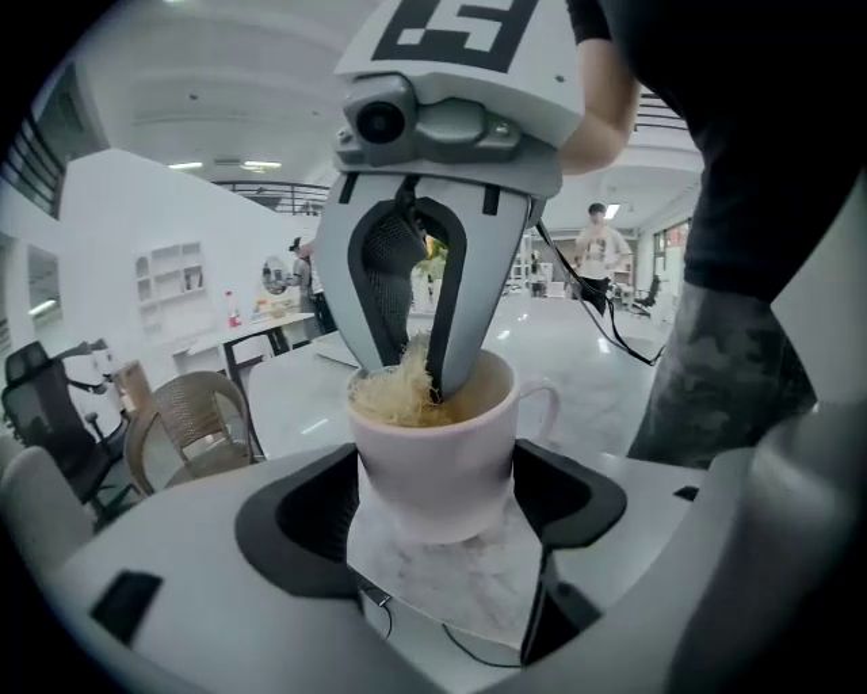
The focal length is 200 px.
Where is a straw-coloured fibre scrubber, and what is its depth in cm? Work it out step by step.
Location: (394, 395)
Endpoints: (350, 406), (431, 380)
Size in the image = sqrt((431 - 350)^2 + (406 - 380)^2) = 85 px
Actual size ≈ 3.5 cm
Depth = focal length * actual size / size in the image = 200 * 3.5 / 85 = 8.2 cm
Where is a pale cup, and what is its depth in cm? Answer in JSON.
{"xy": [438, 479], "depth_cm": 6.5}
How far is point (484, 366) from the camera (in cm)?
7.5
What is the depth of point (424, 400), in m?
0.08
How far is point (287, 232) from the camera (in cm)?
261.9
